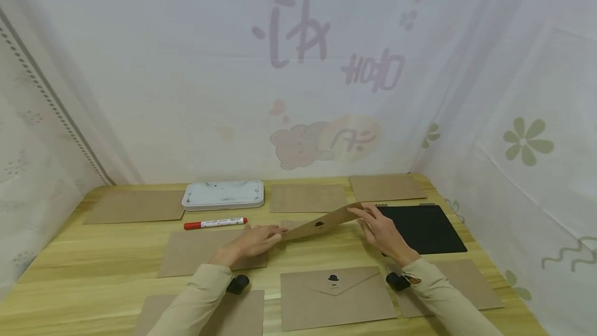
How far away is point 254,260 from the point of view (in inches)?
19.94

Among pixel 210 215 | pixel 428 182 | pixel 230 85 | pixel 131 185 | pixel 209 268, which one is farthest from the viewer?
pixel 428 182

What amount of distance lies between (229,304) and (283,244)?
16.1cm

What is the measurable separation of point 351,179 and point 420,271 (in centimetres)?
36.8

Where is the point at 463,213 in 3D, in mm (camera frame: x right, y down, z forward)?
(456, 140, 609)

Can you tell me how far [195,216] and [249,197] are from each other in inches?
5.47

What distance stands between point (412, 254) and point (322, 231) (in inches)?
7.69

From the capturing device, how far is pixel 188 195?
610 mm

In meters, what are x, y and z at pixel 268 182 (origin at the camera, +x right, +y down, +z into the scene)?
(-0.091, 0.047, 0.691)

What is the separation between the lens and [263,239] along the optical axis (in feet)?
1.54

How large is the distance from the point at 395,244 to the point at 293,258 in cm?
22.7

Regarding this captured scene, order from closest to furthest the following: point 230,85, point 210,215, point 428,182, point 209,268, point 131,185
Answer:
point 209,268
point 230,85
point 210,215
point 131,185
point 428,182

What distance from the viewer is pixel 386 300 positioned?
45.2 cm

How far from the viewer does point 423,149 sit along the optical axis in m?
0.69

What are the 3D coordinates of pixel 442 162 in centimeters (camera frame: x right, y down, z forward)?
(42.6, -1.9, 65.5)

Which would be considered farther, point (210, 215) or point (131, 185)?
point (131, 185)

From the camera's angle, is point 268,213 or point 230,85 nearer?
point 230,85

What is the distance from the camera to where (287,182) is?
2.277 ft

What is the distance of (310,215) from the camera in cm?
61.9

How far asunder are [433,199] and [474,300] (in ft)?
0.98

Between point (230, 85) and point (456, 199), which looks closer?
point (230, 85)

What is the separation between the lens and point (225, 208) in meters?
0.60

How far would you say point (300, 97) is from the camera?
52.1cm
